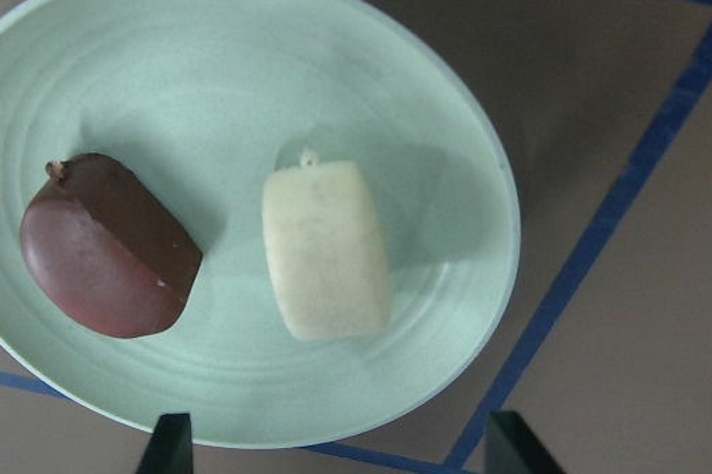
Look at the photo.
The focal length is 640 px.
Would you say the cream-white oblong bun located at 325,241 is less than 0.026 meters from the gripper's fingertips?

No.

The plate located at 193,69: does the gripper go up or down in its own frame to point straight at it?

Up.

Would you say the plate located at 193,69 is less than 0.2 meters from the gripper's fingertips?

Yes.

